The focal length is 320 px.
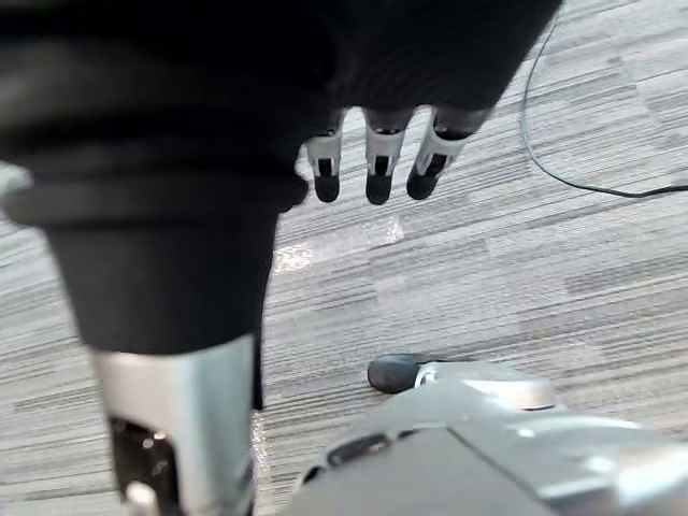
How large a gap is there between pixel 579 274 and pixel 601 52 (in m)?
0.453

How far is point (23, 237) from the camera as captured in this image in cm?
96.2

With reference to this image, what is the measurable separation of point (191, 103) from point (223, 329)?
59 mm

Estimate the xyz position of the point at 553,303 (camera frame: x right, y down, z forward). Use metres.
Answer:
(0.359, 0.056, 0.533)

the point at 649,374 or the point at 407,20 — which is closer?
the point at 407,20

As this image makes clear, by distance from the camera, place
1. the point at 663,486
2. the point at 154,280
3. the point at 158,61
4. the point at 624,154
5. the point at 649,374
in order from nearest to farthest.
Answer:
the point at 158,61, the point at 154,280, the point at 663,486, the point at 649,374, the point at 624,154

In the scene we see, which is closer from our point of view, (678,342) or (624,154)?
(678,342)

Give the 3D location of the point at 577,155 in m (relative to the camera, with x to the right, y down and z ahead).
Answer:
(0.438, -0.206, 0.583)

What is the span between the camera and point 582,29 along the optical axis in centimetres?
64.0

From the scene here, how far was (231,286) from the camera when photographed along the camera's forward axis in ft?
0.300

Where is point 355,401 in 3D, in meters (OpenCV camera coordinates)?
(0.036, 0.234, 0.573)

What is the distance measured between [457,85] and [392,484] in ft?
0.518

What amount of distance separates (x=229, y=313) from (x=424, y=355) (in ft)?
1.713

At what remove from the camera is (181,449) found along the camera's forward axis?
0.318 feet

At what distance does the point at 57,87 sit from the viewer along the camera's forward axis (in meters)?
0.060

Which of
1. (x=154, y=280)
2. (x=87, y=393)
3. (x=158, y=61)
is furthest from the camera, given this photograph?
(x=87, y=393)

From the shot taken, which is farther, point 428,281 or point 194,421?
point 428,281

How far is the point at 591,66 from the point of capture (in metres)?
0.616

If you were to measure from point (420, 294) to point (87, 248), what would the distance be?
1.834 ft

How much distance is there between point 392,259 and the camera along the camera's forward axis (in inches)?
24.43

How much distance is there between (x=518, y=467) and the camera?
0.141m

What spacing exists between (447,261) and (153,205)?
576 mm

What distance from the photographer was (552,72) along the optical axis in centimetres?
63.4
